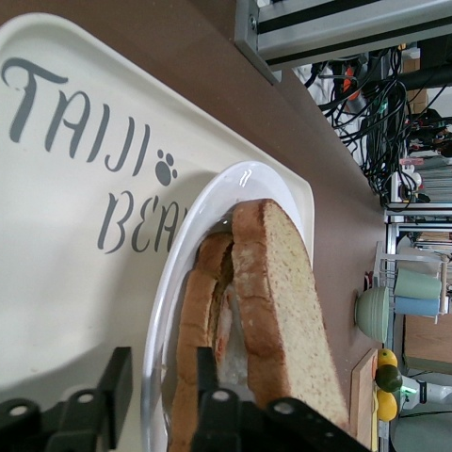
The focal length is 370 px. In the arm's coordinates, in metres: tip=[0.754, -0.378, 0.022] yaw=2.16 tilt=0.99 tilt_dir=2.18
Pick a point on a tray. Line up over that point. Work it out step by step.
Tray: at (43, 264)
Going straight down, the gripper lands at: (163, 368)
Offset right in the picture ≈ -0.041 m
Offset up in the picture ≈ 0.052 m
Picture right, in the arm's axes = (cos(yaw), sin(yaw)) = (cos(2.16), sin(2.16)) = (-0.556, 0.831)
Picture up, in the arm's axes = (-sin(yaw), cos(yaw)) = (-0.831, -0.556)
Move = offset right × picture right + offset up × picture up = -0.041 × (-0.556, 0.831) + 0.052 × (-0.831, -0.556) = (-0.020, -0.063) m
Target = tip + move = (0.754, -0.378) + (-0.020, -0.063) = (0.734, -0.441) m
Length of the move = √((-0.020)² + (-0.063)²) = 0.066 m
Lined up already (within 0.02 m)? 0.066 ≥ 0.02, so no
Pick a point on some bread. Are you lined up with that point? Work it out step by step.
Bread: at (287, 301)
Going straight down, the gripper lands at: (163, 368)
Offset right in the picture ≈ 0.064 m
Offset up in the picture ≈ 0.020 m
Picture right, in the arm's axes = (cos(yaw), sin(yaw)) = (cos(2.16), sin(2.16)) = (-0.556, 0.831)
Picture up, in the arm's axes = (-sin(yaw), cos(yaw)) = (-0.831, -0.556)
Move = offset right × picture right + offset up × picture up = 0.064 × (-0.556, 0.831) + 0.020 × (-0.831, -0.556) = (-0.052, 0.042) m
Target = tip + move = (0.754, -0.378) + (-0.052, 0.042) = (0.702, -0.336) m
Length of the move = √((-0.052)² + 0.042²) = 0.067 m
Lined up (within 0.02 m)? 0.067 ≥ 0.02, so no
